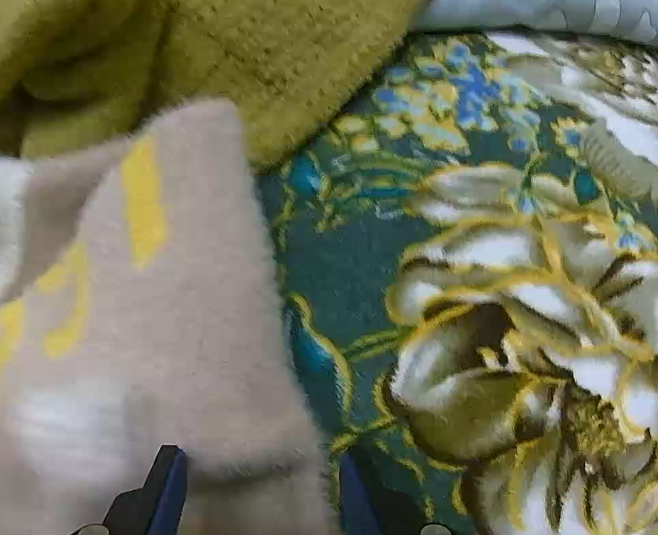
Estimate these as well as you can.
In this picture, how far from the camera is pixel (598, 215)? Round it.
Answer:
approx. 21 centimetres
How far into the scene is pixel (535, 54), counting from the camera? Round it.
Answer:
approx. 27 centimetres
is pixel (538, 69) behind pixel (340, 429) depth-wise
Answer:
yes
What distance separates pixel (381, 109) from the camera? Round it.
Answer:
approx. 26 centimetres
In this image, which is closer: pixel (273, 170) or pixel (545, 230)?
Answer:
pixel (545, 230)
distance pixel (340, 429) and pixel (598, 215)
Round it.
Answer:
approx. 20 centimetres
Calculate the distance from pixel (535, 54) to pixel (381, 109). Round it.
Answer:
approx. 15 centimetres
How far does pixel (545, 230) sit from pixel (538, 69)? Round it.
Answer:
approx. 15 centimetres
